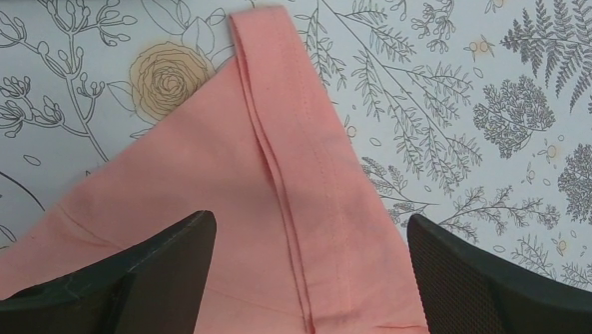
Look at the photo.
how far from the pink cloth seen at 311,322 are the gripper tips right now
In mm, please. roughly 95mm
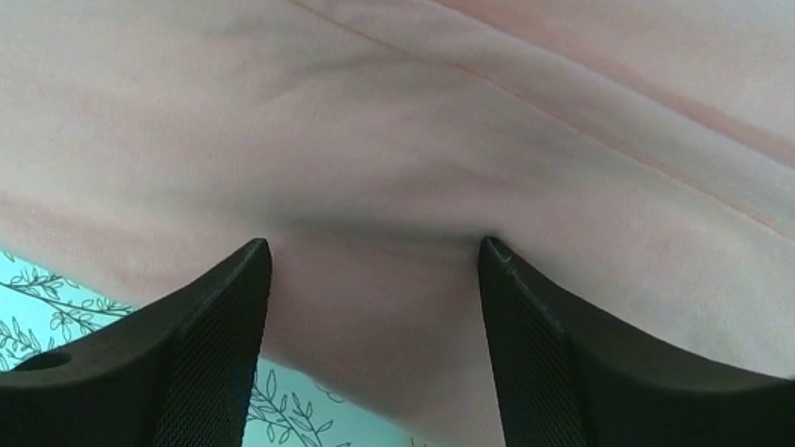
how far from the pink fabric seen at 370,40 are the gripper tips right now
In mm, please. roughly 52mm
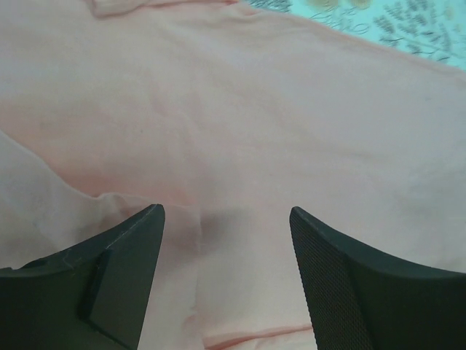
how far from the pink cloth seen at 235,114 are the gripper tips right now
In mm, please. roughly 82mm
